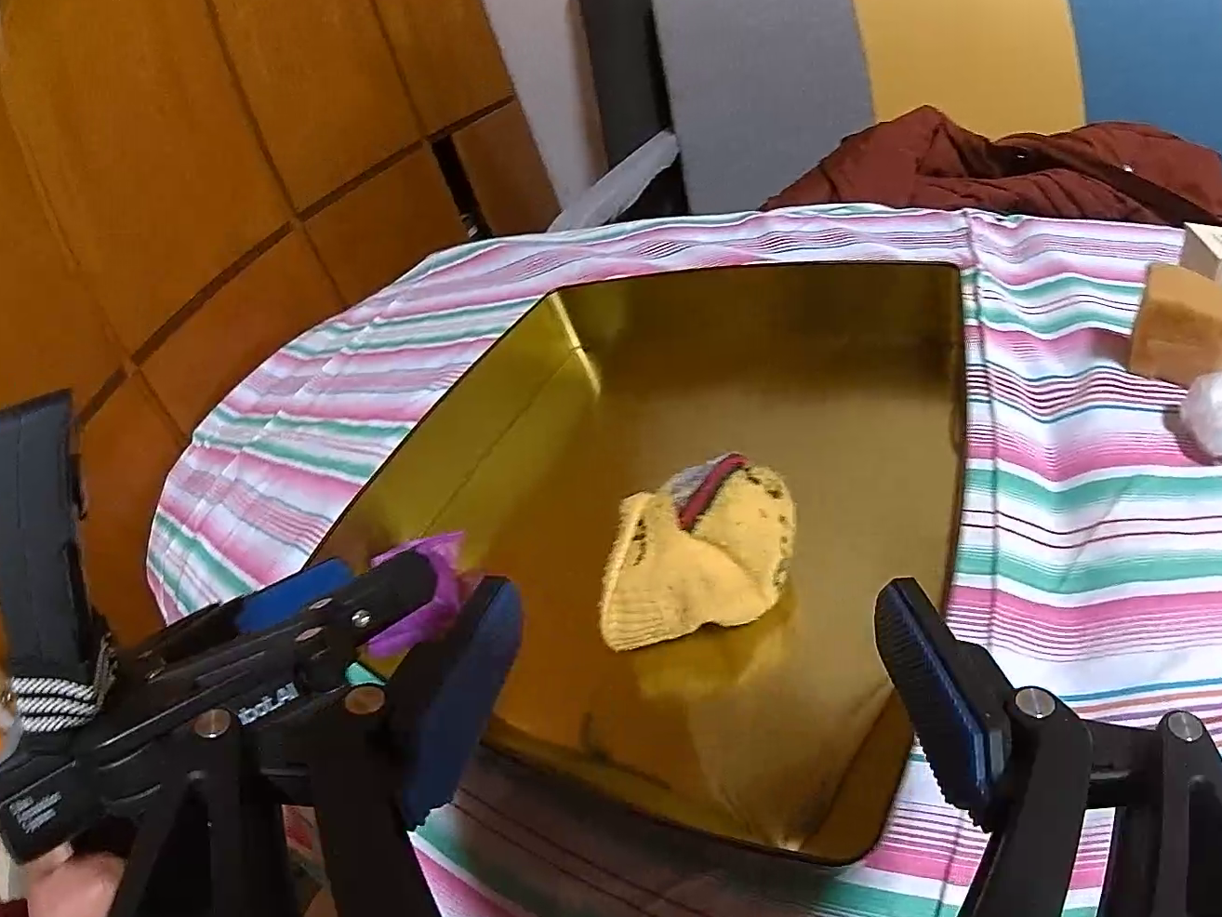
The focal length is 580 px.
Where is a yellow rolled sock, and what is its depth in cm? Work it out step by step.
Location: (700, 559)
Edges: (602, 569), (796, 526)
Apparent size = sqrt((796 - 602)^2 + (569 - 526)^2) = 199 px
True size: about 6.8 cm
Distance = focal length * true size / apparent size = 580 * 6.8 / 199 = 19.8 cm
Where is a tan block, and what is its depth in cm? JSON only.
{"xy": [1183, 327], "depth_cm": 20.8}
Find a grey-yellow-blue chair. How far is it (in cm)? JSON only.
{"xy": [941, 56], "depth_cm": 73.4}
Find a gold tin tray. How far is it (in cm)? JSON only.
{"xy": [941, 448], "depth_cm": 25.0}
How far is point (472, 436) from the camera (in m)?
0.333
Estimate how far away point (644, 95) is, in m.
1.033
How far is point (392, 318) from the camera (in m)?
0.622
